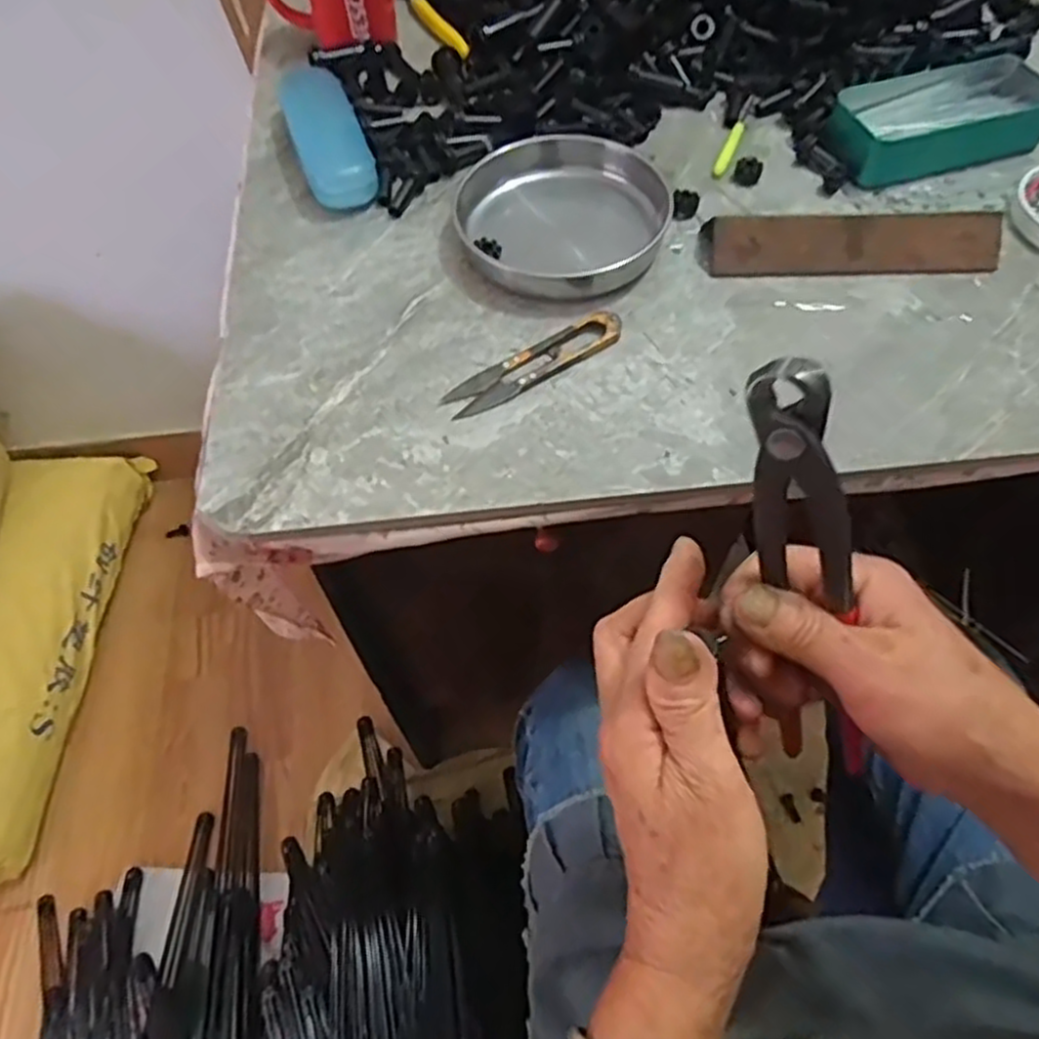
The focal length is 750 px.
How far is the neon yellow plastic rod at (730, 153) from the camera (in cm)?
54.5
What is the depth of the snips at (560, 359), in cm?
44.1
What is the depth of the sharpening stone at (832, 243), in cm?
47.5
